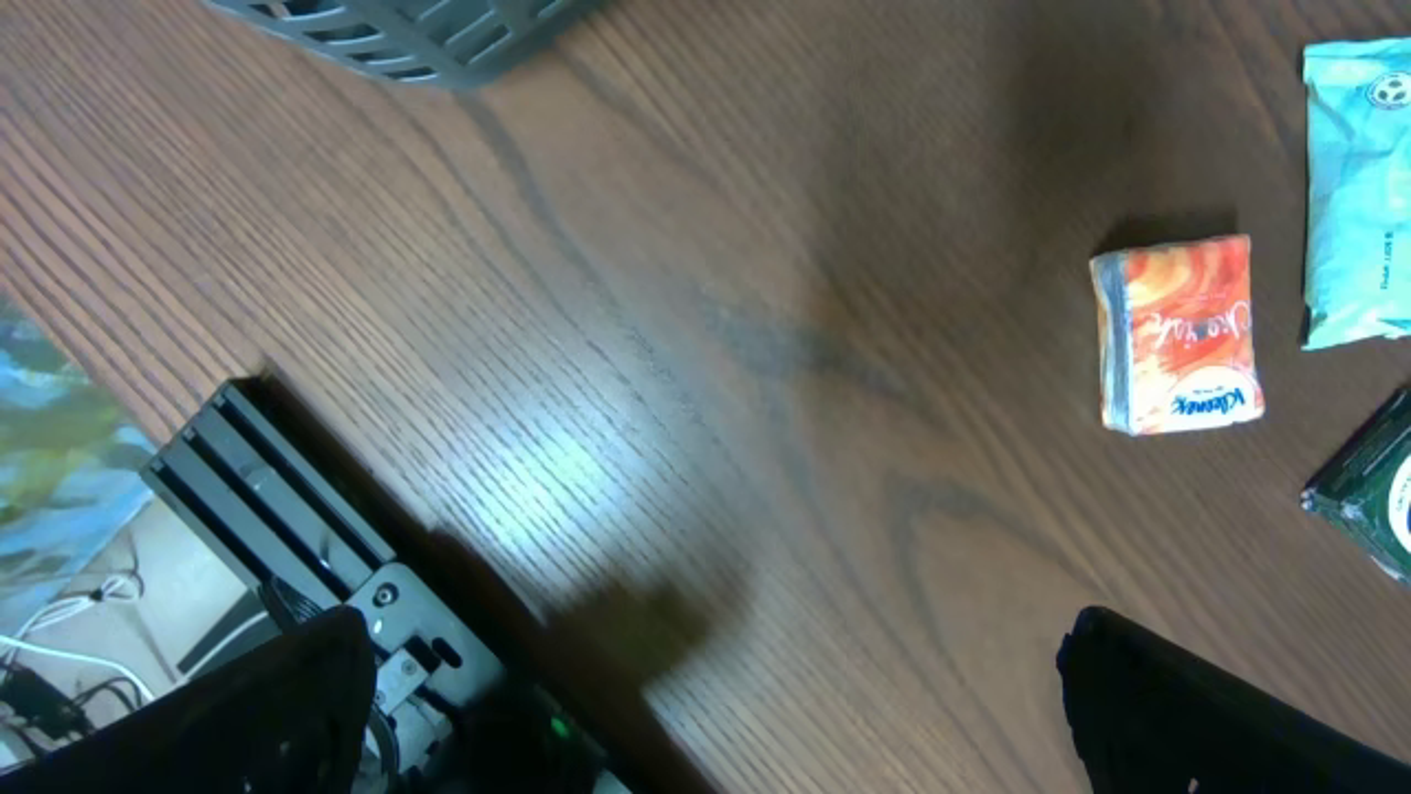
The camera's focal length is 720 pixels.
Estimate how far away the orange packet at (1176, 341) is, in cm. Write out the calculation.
True span: about 7.1 cm
Opposite edges: (1169, 246), (1184, 429)
Span in pixels = sqrt((1184 - 1169)^2 + (429 - 246)^2) = 184 px
Depth = focal length * true span / span in pixels = 720 * 7.1 / 184 = 27.8 cm
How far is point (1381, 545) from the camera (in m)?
0.286
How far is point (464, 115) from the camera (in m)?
0.310
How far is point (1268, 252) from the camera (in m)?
0.298
